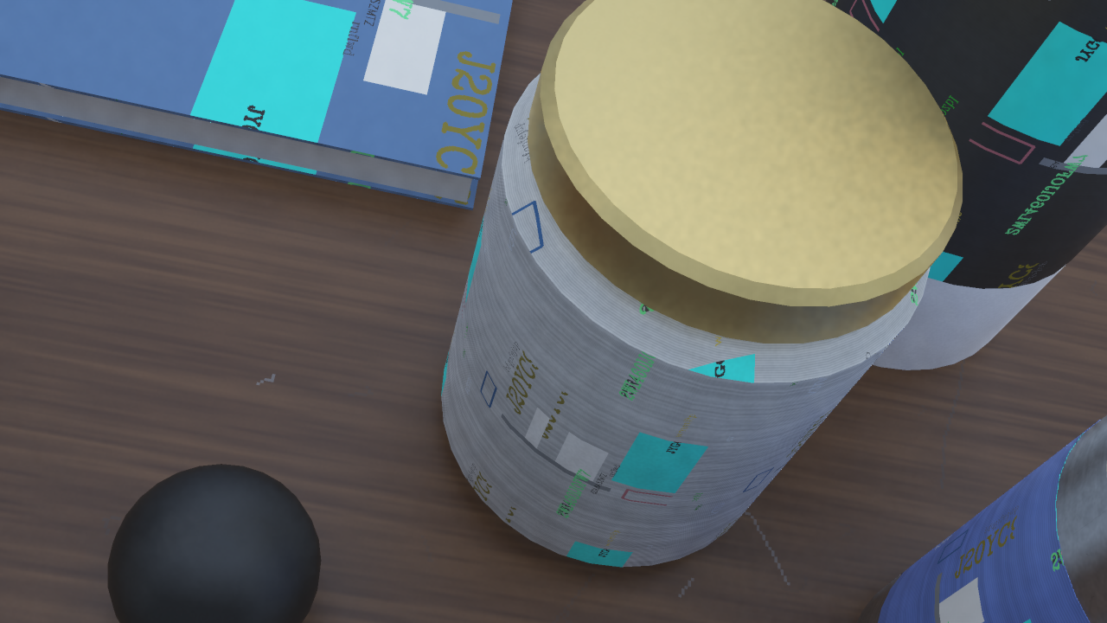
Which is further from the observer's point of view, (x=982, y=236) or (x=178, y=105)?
(x=178, y=105)

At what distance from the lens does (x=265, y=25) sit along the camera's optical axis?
0.31m

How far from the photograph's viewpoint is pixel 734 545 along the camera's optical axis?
270 mm

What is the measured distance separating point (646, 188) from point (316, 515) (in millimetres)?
120

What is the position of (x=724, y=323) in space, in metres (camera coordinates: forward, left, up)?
(0.178, -0.027, -0.002)

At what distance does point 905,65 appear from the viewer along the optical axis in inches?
8.15

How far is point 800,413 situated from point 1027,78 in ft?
0.28

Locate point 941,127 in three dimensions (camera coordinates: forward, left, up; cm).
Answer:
(20.0, -6.8, 3.2)

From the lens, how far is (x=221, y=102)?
29.3 centimetres

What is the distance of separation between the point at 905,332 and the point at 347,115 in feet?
0.51

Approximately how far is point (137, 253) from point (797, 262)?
0.17 m

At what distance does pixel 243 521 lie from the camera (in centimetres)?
20.8

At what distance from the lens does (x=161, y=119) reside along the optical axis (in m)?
0.29

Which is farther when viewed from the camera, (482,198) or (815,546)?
(482,198)

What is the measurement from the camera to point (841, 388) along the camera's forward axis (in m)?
0.20

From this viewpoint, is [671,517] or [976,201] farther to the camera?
[976,201]

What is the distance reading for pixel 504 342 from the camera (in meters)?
0.21

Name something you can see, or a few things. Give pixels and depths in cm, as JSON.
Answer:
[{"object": "ball", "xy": [214, 551], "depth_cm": 20.4}]
